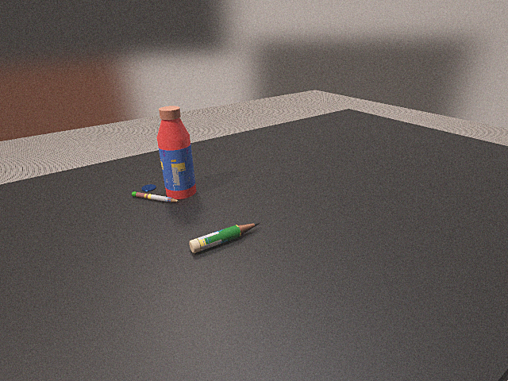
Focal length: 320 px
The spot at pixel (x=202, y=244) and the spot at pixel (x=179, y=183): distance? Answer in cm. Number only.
14.6
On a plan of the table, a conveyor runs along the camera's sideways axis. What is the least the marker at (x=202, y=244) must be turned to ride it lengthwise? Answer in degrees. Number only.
31
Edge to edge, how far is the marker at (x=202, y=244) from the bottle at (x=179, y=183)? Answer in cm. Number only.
12.7
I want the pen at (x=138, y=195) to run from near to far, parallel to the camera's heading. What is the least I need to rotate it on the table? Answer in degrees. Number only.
71
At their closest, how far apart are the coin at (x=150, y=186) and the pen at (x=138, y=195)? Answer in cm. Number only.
1.5
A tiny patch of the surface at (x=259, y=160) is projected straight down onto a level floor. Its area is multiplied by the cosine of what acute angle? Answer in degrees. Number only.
0
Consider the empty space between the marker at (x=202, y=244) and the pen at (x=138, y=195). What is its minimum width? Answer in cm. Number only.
11.5
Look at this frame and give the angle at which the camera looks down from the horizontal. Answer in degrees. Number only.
28
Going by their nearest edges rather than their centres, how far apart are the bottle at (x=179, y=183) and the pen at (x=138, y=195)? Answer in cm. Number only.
0.7
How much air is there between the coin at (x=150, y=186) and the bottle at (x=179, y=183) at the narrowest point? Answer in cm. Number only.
2.4
